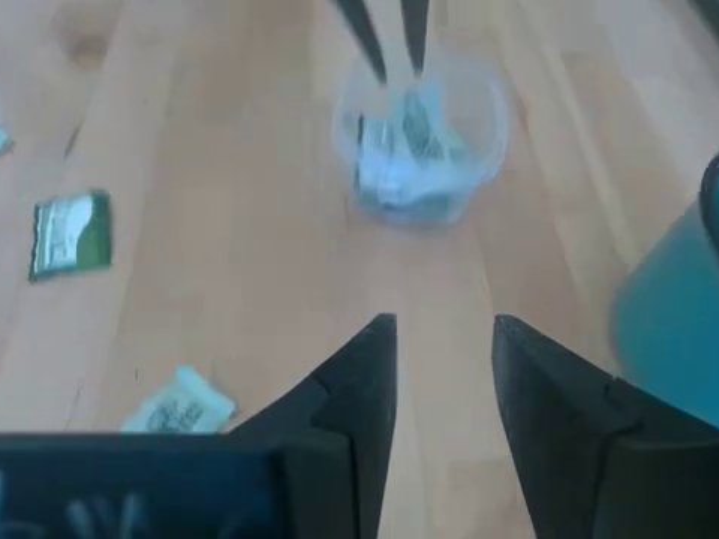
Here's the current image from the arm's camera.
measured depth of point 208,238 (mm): 269
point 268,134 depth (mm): 312
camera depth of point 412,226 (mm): 277
